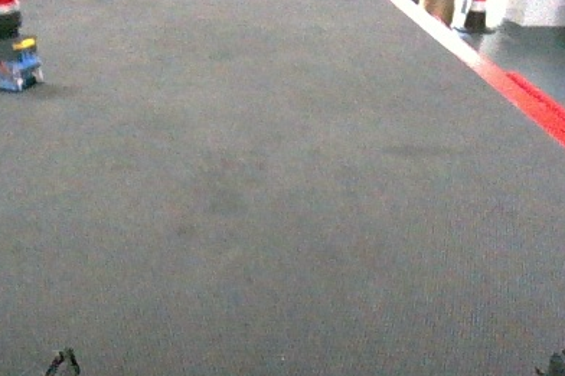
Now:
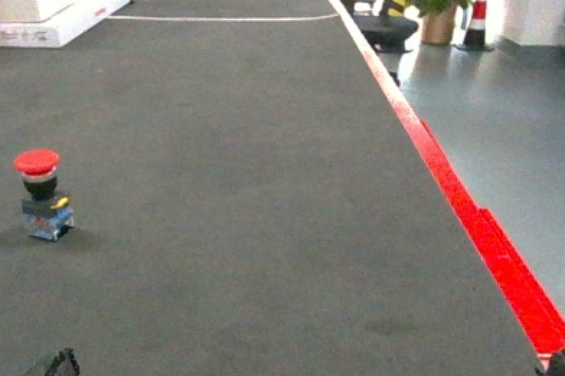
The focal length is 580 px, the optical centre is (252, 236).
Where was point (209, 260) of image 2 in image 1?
[197, 105]
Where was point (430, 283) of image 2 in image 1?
[455, 122]
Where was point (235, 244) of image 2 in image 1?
[228, 94]
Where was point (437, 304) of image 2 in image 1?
[466, 137]
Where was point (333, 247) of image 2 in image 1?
[341, 97]
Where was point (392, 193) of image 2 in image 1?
[405, 64]
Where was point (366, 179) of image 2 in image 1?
[376, 55]
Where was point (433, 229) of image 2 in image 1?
[454, 87]
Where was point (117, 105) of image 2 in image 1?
[101, 9]
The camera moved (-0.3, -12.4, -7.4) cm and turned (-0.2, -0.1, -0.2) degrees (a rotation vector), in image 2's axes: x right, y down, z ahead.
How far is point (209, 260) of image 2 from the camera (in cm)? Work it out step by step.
Match in image 1: (197, 105)
Lens distortion: small
Without the rotation = (197, 105) rotated by (0.2, 0.1, 0.2) degrees = (198, 103)
Parallax in y = 103 - 260 = -157 px
Pixels from centre = 103 - 236 = -133 px
Depth = (focal length × move down - pixels from centre × move ahead) / parallax = (580 × (-12.4) - (-133) × (-7.4)) / (-157) = (-7192 - 984.2) / (-157) = -8176.2 / (-157) = 52.1 cm
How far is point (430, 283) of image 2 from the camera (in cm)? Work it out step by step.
Match in image 1: (455, 122)
Lens distortion: small
Without the rotation = (455, 122) rotated by (0.2, 0.1, 0.2) degrees = (457, 121)
Parallax in y = 121 - 283 = -162 px
Pixels from centre = 121 - 236 = -115 px
Depth = (focal length × move down - pixels from centre × move ahead) / parallax = (580 × (-12.4) - (-115) × (-7.4)) / (-162) = (-7192 - 851) / (-162) = -8043 / (-162) = 49.6 cm
